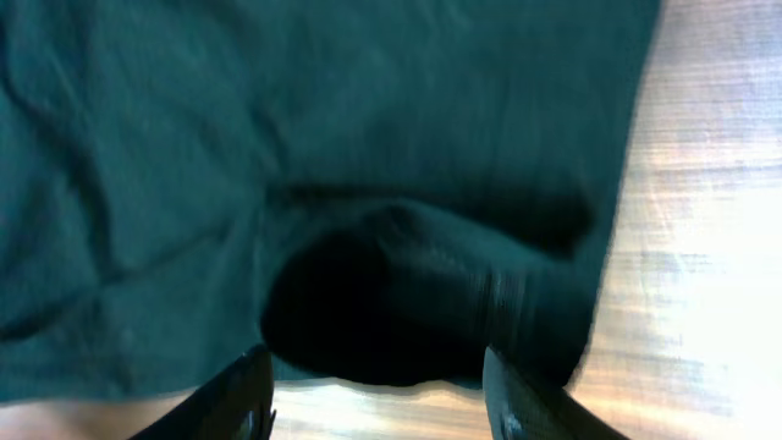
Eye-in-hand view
(1) What's the sideways correction so the jaws line up with the hem at pixel <428, 227>?
Solution: 16 millimeters right
(2) How much further along its pointing direction must the tool tip go to reach the level of the hem at pixel <428, 227>?
Solution: 74 millimeters
